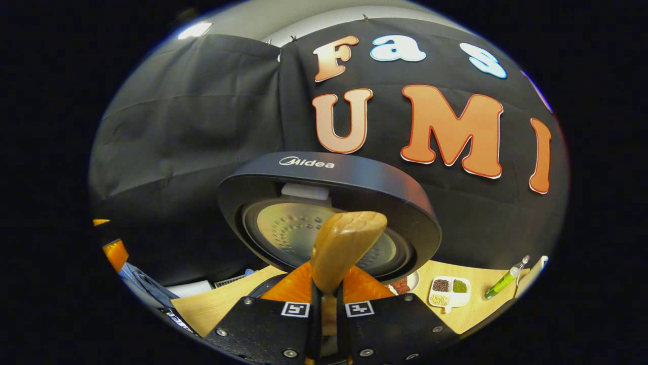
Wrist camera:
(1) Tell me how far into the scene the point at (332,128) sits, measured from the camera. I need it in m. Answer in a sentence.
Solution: Relative to the camera, the point at (332,128) sits at a depth of 0.642 m.
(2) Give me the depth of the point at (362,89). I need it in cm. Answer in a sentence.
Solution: The distance between the lens and the point at (362,89) is 50.7 cm.
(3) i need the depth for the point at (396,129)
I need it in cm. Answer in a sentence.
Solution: The estimated depth of the point at (396,129) from the camera is 49.5 cm.
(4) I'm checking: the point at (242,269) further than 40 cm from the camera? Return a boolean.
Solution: true
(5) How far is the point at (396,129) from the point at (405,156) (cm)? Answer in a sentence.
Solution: A straight line from the point at (396,129) to the point at (405,156) would be 11.5 cm long.
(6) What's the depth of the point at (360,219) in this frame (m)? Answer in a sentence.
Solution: The estimated depth of the point at (360,219) from the camera is 0.077 m.
